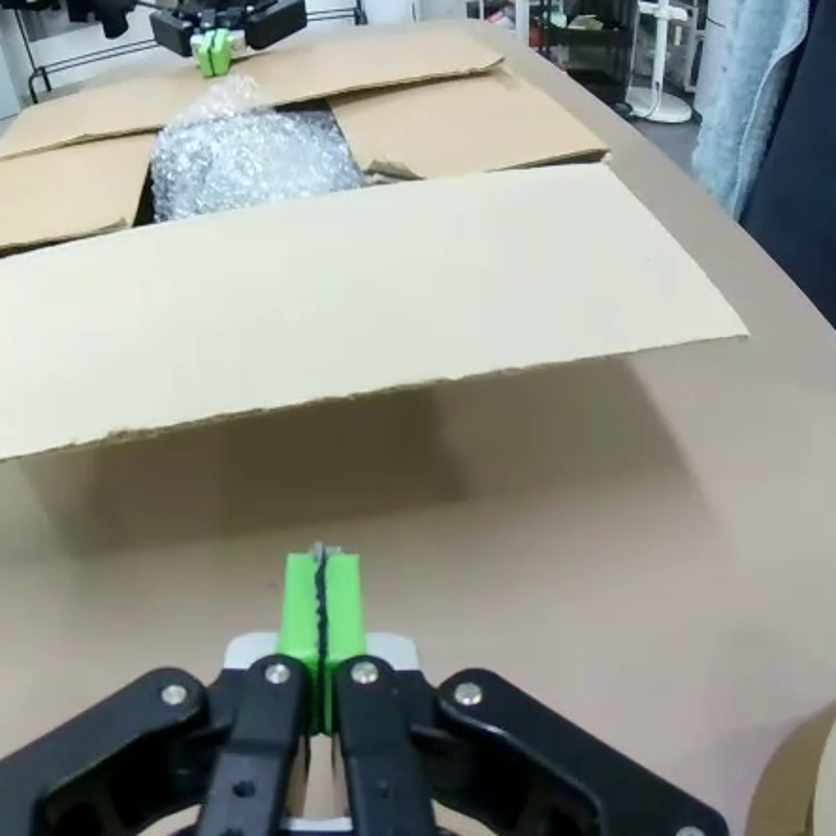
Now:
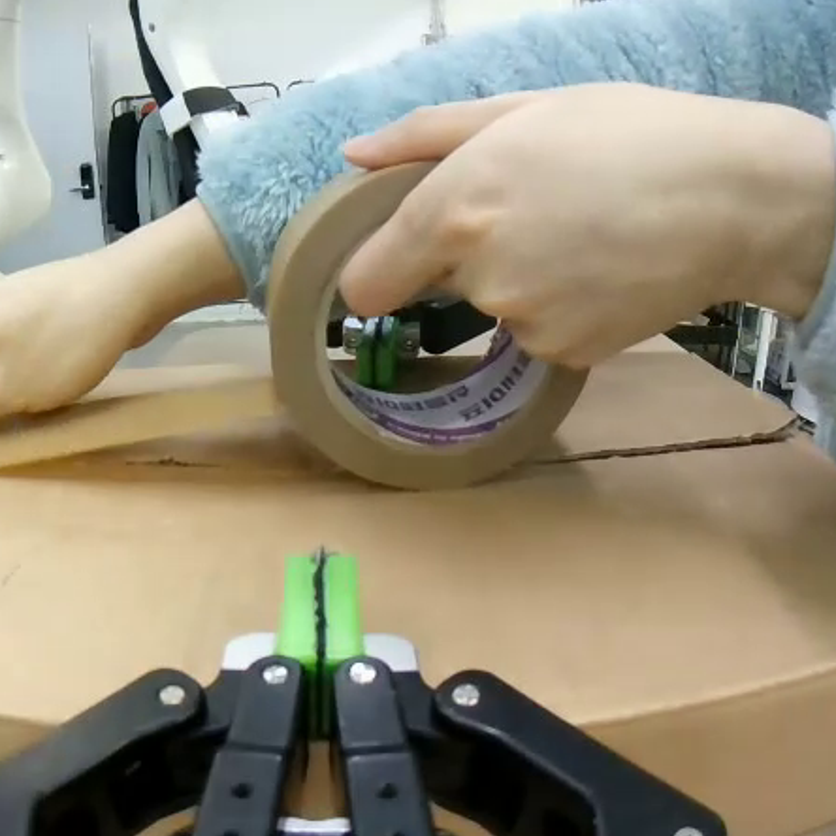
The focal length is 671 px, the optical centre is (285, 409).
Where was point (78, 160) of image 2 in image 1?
out of view
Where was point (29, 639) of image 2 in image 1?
[23, 224]
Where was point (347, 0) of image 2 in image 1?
out of view
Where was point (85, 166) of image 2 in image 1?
out of view
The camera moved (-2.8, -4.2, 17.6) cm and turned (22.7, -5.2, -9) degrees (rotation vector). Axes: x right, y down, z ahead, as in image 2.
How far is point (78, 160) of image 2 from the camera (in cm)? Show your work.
Same point in image 1: out of view, so can't triangulate
Depth: about 365.4 cm
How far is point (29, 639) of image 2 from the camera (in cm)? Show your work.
Same point in image 1: (23, 224)
Lens distortion: too large to triangulate
Depth: about 16.2 cm
